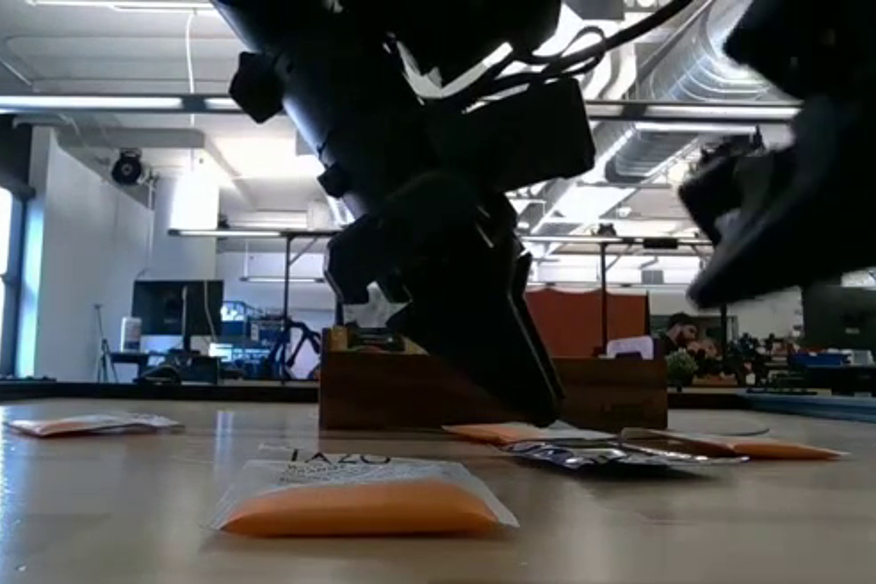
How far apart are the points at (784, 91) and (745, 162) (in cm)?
3.4
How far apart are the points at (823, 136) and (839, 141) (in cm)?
0.8
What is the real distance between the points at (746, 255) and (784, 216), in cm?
1.8
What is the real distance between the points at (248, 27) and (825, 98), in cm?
26.5
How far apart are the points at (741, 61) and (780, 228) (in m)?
0.09
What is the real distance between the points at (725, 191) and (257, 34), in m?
0.26
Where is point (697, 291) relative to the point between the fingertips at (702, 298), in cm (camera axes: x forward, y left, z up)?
-0.2, 0.3, 0.3
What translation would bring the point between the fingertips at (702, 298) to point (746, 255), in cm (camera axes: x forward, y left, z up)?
-0.8, -1.2, 1.5
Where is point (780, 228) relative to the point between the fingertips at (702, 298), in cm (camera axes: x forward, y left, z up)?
-1.1, -2.2, 2.5
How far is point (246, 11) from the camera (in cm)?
28.3
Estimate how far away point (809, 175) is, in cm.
21.0
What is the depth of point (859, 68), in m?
0.22
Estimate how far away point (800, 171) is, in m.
0.21
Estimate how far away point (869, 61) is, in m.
0.21
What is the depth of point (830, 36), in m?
0.21
